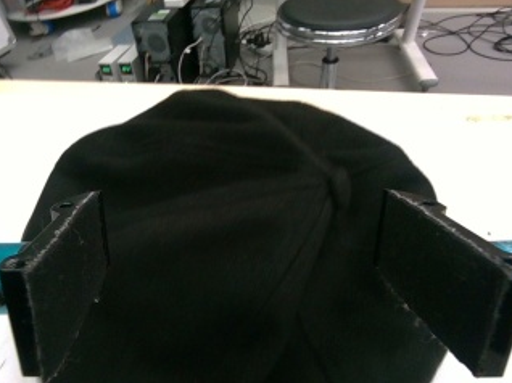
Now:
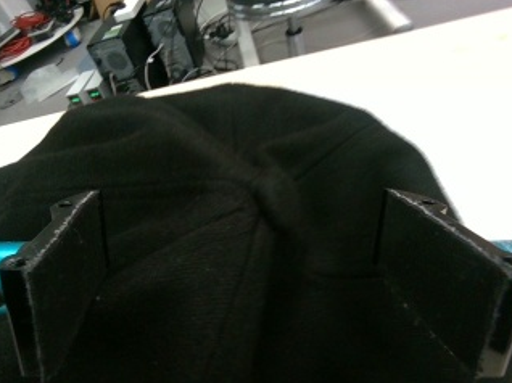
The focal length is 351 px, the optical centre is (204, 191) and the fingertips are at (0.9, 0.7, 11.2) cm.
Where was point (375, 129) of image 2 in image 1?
[403, 161]
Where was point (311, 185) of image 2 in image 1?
[350, 187]
